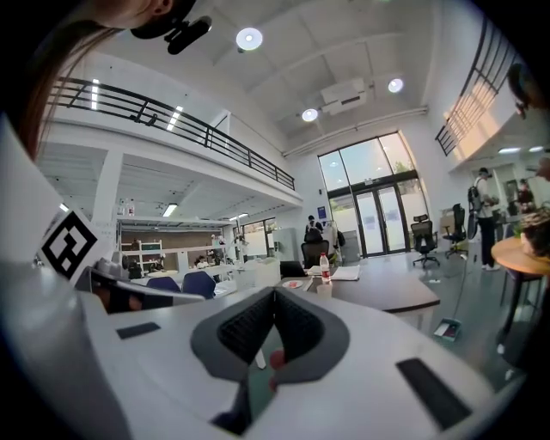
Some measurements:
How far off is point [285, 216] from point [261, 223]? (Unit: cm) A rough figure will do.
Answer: 132cm
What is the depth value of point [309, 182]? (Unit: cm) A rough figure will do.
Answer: 488cm
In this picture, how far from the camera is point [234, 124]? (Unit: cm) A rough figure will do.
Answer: 315cm
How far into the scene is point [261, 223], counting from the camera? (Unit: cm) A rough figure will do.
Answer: 609cm
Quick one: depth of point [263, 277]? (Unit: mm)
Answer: 869mm
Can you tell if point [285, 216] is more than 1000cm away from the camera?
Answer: nope
